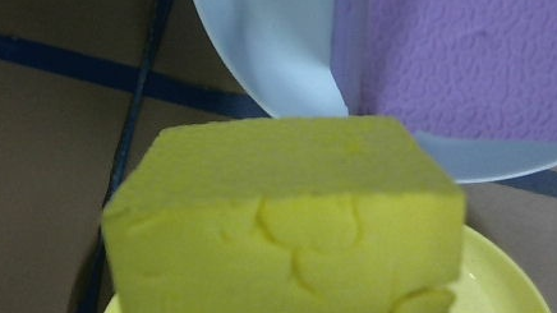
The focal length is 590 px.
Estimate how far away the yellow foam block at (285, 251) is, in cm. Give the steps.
Physical size ≈ 6.1 cm
Edge pixels: (106, 251), (461, 251)
Size in the image = 461 − 106 = 355 px
Distance from the camera = focal length × physical size / size in the image = 590 × 6.1 / 355 = 10.1 cm
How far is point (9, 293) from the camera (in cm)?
25.7
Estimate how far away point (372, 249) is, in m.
0.101
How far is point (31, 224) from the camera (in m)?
0.248
